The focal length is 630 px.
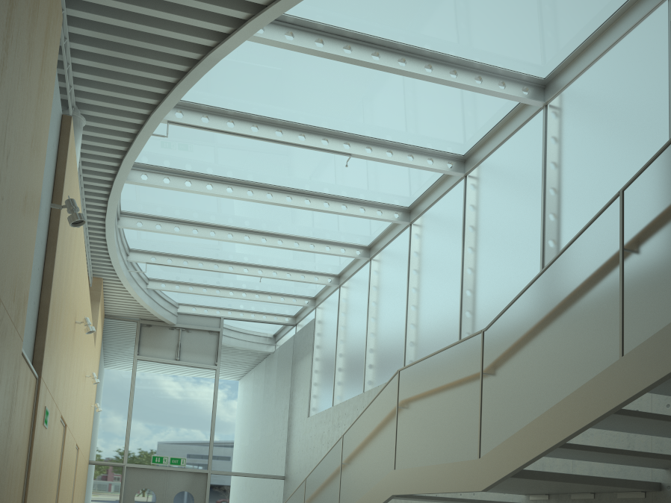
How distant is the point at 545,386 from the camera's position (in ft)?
13.3

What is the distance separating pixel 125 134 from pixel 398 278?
16.0 ft

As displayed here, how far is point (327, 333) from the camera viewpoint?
46.4 ft

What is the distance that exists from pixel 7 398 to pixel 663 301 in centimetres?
346

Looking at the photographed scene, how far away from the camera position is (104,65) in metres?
6.78

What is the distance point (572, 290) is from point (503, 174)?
454 centimetres

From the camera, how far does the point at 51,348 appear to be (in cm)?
511

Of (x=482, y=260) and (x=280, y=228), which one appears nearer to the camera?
(x=482, y=260)

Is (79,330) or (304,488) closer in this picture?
(79,330)

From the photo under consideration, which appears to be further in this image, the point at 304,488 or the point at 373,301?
the point at 373,301

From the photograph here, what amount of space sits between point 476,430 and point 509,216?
3908 mm

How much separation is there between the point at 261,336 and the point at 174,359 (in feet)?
7.58

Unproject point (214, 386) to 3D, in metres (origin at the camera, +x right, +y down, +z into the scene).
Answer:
(-3.02, 3.26, 15.58)

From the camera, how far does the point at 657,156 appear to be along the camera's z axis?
3711 mm

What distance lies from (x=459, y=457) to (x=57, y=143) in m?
3.90

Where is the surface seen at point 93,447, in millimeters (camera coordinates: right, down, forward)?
(-5652, 4402, 14105)

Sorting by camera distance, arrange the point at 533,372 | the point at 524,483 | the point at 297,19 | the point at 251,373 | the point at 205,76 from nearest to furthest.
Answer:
the point at 533,372 < the point at 524,483 < the point at 297,19 < the point at 205,76 < the point at 251,373

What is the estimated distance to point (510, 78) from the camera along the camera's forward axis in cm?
782

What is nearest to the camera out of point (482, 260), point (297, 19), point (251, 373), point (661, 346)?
point (661, 346)

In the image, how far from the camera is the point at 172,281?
1442 cm

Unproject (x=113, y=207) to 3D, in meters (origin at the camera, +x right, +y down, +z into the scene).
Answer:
(-3.16, -0.59, 9.58)

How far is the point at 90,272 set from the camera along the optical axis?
39.6ft

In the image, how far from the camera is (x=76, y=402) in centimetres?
837
